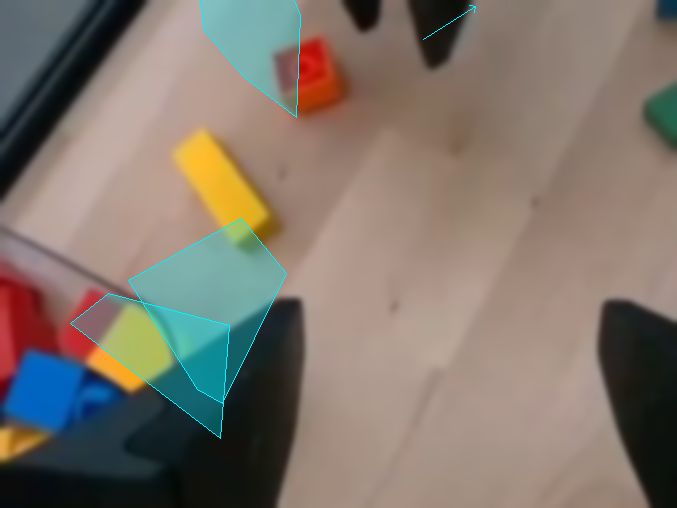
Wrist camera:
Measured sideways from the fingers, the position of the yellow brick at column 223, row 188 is one hundred millimetres to the left.
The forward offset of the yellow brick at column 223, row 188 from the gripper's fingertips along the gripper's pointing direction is two hundred forty-three millimetres.
